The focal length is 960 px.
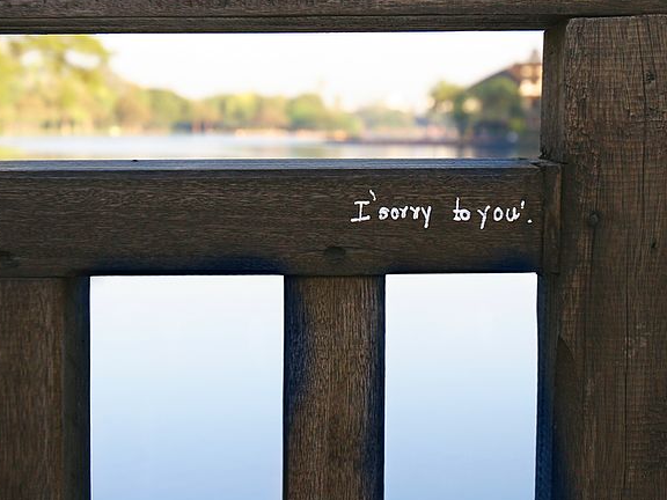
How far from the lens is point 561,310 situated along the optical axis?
1356 mm

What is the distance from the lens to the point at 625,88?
1.33 m

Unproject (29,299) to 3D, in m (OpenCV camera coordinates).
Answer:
(-0.43, 0.07, 1.34)

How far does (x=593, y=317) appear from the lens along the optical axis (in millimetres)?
1354

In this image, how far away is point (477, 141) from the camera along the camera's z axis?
46140mm

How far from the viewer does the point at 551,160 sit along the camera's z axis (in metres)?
1.41

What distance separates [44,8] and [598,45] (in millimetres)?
765

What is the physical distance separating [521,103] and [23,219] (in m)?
49.7

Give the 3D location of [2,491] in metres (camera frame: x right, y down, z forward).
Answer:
(-0.47, 0.35, 1.38)

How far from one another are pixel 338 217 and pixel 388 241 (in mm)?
76

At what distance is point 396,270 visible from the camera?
133cm

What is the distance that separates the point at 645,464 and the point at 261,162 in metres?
0.69

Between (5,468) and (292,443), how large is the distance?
0.41 m

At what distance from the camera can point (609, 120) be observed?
1.33m

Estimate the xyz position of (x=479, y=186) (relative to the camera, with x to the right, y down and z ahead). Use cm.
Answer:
(20, -9, 133)

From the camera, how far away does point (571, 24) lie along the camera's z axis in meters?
1.33

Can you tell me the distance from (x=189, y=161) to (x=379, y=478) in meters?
0.53

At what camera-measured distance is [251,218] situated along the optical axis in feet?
4.29
